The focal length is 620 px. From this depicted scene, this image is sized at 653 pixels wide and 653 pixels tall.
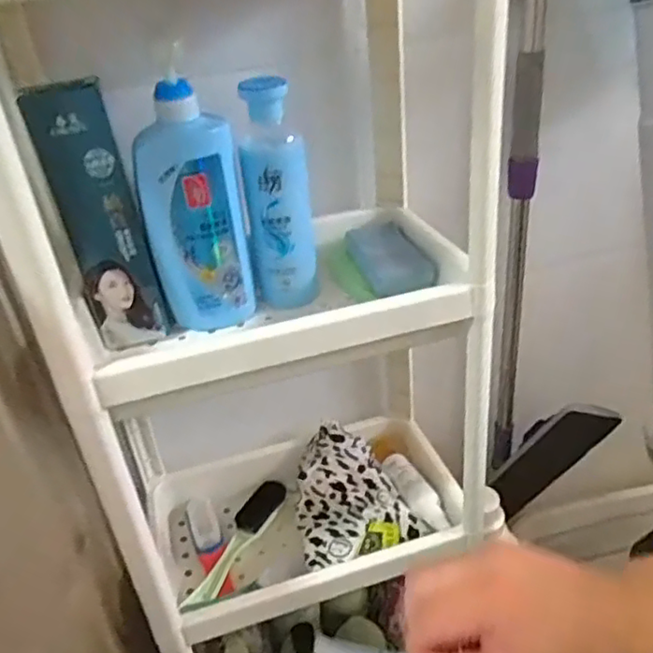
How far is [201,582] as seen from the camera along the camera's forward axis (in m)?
0.72

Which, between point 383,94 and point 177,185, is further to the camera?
point 383,94

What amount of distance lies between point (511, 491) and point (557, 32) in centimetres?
62.7

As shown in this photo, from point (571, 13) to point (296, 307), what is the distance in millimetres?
450

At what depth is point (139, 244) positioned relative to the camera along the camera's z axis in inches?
22.01

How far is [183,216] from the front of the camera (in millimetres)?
549

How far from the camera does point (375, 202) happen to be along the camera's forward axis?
70.7 cm

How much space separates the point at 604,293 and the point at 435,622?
651 mm

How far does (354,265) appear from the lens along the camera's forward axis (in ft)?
2.15

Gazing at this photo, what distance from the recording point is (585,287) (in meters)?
0.87

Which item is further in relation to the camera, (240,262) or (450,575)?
(240,262)

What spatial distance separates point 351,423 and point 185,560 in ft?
0.90

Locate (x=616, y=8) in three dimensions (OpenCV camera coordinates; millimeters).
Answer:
(313, -343, 672)

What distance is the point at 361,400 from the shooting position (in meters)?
0.87

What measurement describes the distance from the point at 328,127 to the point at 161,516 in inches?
20.25

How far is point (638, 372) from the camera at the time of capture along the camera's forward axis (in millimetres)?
913

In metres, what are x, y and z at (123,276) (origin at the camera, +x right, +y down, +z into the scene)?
(-0.184, -0.045, 0.563)

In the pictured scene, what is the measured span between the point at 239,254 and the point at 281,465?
33.9cm

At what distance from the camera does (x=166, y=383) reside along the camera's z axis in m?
0.48

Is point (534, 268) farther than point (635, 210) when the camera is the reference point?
Yes

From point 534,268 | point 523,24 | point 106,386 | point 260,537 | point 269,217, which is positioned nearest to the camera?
point 106,386

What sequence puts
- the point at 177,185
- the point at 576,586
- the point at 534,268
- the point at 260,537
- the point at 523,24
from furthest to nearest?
1. the point at 534,268
2. the point at 260,537
3. the point at 523,24
4. the point at 177,185
5. the point at 576,586

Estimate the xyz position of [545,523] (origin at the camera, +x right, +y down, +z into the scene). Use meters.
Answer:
(0.358, 0.321, 1.014)
